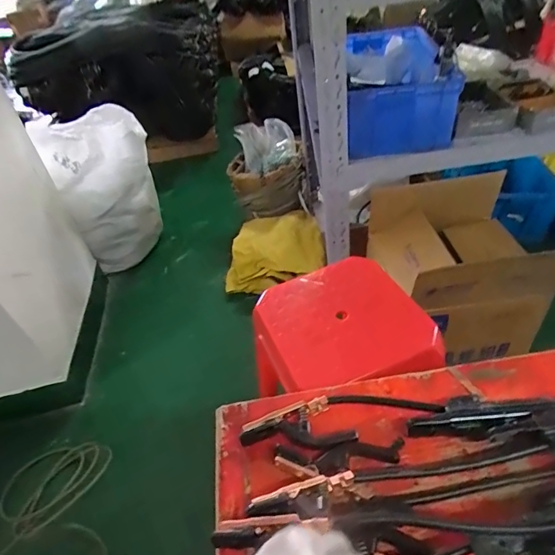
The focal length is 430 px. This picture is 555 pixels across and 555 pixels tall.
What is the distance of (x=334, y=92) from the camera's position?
113.2 centimetres

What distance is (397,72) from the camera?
62.07 inches

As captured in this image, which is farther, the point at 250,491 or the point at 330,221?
the point at 330,221

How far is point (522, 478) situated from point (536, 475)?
0.040ft

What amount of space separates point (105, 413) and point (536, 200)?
1.84 m

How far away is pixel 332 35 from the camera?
3.450ft

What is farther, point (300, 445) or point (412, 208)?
point (412, 208)

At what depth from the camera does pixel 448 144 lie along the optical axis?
1.35 meters

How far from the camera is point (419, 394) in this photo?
1.584 ft

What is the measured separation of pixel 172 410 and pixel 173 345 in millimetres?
325

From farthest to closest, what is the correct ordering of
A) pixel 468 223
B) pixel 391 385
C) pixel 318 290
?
pixel 468 223 > pixel 318 290 > pixel 391 385

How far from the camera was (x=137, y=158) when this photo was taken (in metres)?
1.67

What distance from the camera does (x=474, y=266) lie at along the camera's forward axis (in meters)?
1.04

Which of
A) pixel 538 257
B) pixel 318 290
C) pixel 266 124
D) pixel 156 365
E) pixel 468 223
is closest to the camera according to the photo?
pixel 318 290

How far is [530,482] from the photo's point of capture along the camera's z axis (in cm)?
39.4

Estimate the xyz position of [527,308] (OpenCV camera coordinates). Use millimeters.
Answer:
(658, 80, 1131)

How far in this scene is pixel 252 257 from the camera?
5.995 feet

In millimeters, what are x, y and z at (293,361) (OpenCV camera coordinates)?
(31, 160, 821)

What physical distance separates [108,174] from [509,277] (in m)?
1.45

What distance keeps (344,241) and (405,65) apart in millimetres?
675

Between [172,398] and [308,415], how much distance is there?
1.15 meters

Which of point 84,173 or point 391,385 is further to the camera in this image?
point 84,173

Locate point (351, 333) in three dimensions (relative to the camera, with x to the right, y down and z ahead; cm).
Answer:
(14.4, 10.9, 83.8)
